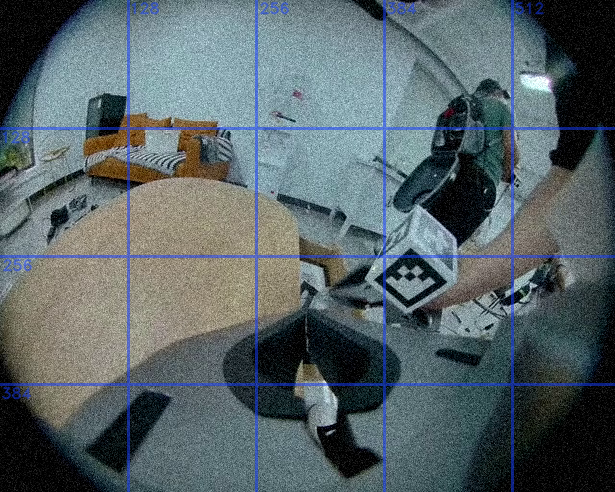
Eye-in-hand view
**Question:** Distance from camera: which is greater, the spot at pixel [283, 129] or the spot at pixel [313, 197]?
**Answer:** spot at pixel [313, 197]

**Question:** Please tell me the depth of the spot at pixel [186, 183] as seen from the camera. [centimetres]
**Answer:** 36.2

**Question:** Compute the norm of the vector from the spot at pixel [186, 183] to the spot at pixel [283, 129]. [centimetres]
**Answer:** 99.3

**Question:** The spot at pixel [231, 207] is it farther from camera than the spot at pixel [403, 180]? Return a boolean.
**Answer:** false

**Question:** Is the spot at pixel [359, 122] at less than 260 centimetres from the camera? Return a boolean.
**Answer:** true

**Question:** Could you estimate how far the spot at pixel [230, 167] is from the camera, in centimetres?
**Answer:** 137.8

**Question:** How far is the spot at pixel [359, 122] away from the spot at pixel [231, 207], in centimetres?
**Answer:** 168.6

